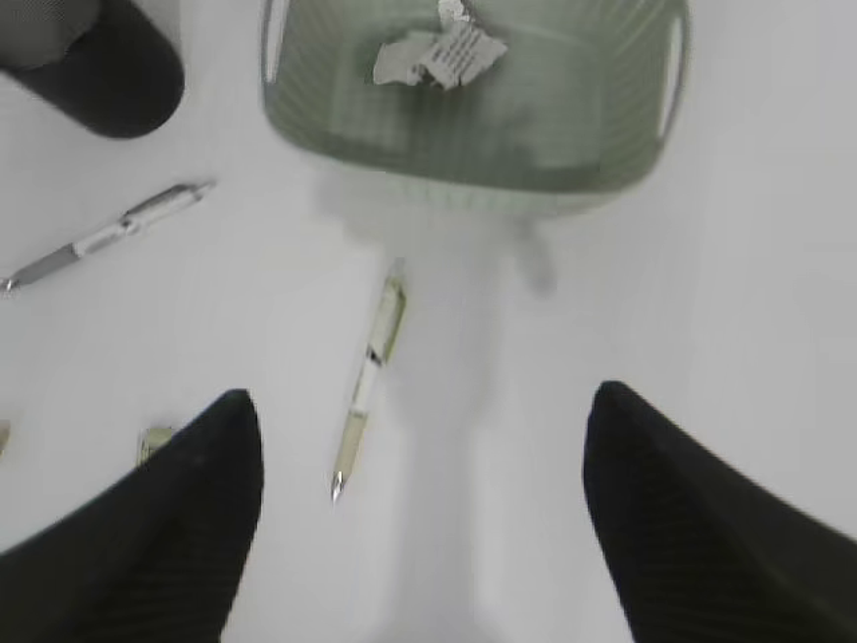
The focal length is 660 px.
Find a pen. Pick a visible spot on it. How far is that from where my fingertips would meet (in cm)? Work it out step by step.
Where the fingertips would meet: pixel (424, 434), depth ~ 12.1 cm
Pen: pixel (391, 308), depth ~ 39.8 cm
Forward = object depth - fingertip depth = 39.8 - 12.1 = 27.7 cm
Right of the fingertips ~ -2.3 cm
Down from the fingertips ~ -1.8 cm
Straight-line distance = sqrt(forward**2 + right**2 + down**2) = sqrt(27.7**2 + (-2.3)**2 + (-1.8)**2) = 27.9 cm
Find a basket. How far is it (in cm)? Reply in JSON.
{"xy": [564, 126], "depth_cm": 40.9}
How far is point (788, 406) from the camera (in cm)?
39.4
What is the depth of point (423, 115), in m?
0.412
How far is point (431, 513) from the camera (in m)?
0.394
